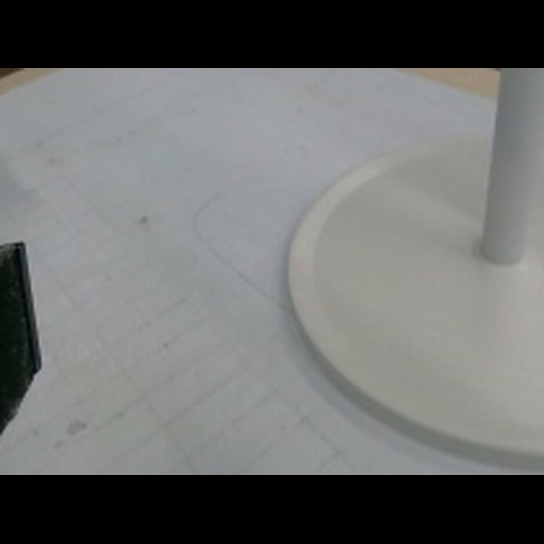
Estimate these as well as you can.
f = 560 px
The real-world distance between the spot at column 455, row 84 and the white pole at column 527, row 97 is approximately 23 centimetres.
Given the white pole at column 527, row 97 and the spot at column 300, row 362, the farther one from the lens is the spot at column 300, row 362.
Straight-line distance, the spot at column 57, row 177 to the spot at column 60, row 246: 9 centimetres.
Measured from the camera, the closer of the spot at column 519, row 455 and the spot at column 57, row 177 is the spot at column 519, row 455.
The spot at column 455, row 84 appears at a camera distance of 43 centimetres.
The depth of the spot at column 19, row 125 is 48 centimetres.
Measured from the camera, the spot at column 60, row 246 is 35 centimetres away.
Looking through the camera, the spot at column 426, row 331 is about 25 centimetres away.
